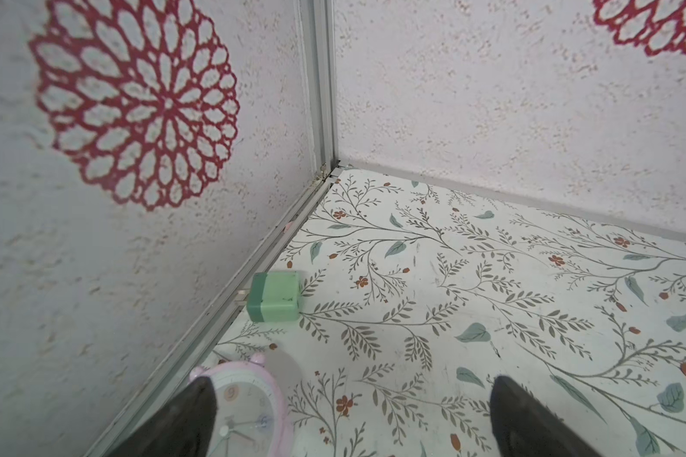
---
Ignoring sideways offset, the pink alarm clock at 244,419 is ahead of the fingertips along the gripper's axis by 6.1 centimetres.
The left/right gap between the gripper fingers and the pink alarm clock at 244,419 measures 7.7 centimetres left.
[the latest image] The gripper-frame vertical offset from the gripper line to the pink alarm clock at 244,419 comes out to 11.4 centimetres down.
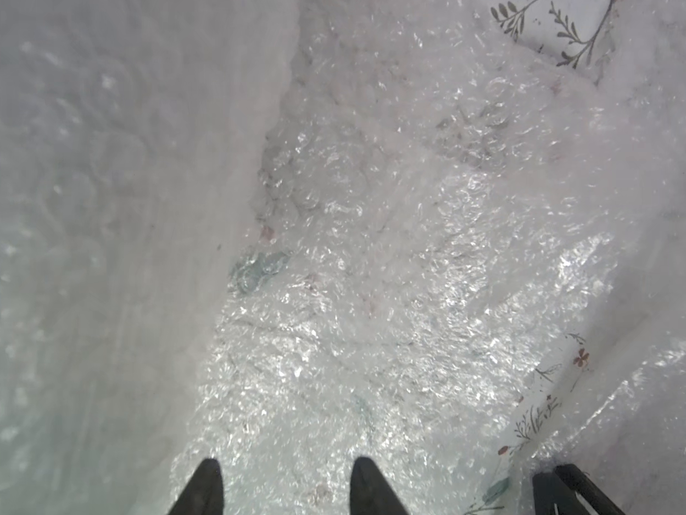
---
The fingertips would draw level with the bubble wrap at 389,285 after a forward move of 8.8 centimetres.
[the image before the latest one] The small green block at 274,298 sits 18.9 centimetres from the gripper's fingertips.
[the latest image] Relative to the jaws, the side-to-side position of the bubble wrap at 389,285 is 4.5 centimetres right.
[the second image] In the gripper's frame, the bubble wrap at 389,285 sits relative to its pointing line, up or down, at 0.4 centimetres up.
